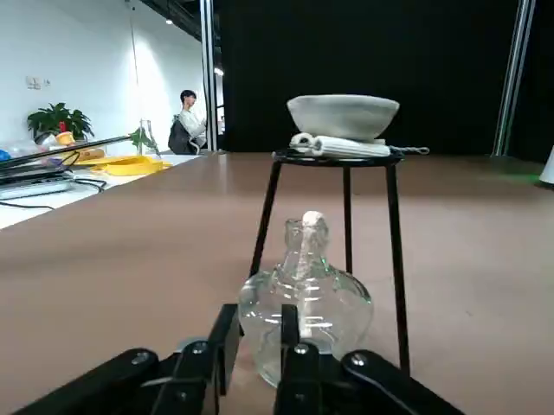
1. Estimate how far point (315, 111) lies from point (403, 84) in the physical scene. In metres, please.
1.246 metres.
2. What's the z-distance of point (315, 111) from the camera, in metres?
0.180 metres.
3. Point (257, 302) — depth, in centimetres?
17.2 centimetres.
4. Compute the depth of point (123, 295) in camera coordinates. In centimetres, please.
28.8 centimetres.
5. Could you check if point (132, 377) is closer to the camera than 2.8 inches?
No.
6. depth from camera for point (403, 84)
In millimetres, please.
1259 millimetres.
